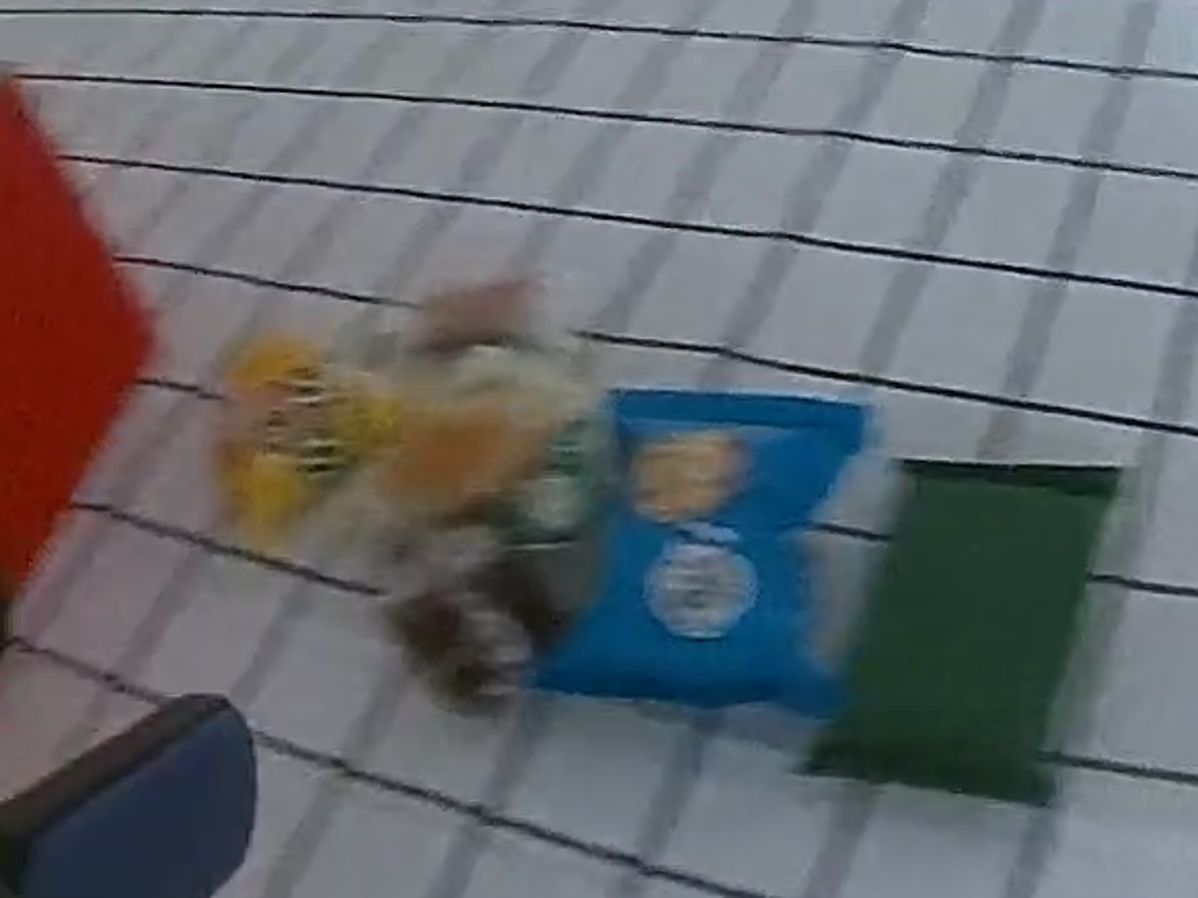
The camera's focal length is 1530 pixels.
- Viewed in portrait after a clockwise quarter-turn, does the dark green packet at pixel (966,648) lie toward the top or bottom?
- bottom
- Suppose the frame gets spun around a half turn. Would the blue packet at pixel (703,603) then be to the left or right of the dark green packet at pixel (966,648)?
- right
